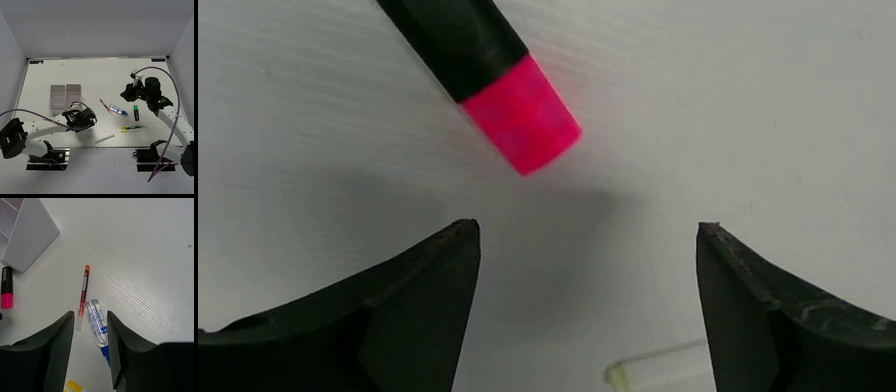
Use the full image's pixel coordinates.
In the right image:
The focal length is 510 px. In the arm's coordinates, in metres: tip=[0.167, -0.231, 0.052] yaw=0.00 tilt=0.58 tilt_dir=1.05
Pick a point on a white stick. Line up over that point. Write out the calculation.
White stick: at (652, 367)
Going straight down, the gripper lands at: (553, 179)
Offset right in the image: about 0.042 m
Offset up in the image: about -0.099 m
Image right, in the arm's axes = (cos(yaw), sin(yaw)) = (cos(0.00), sin(0.00)) = (1.000, 0.000)
Image up, in the arm's axes = (-sin(yaw), cos(yaw)) = (0.000, 1.000)
Move = offset right * image right + offset up * image up = 0.042 * (1.000, 0.000) + (-0.099) * (0.000, 1.000) = (0.042, -0.099) m
Target = tip + move = (0.167, -0.231) + (0.042, -0.099) = (0.209, -0.330) m
Distance to move = sqrt(0.042^2 + (-0.099)^2) = 0.108 m
Lined up before moving (within 0.02 m)? 0.108 >= 0.02, so no
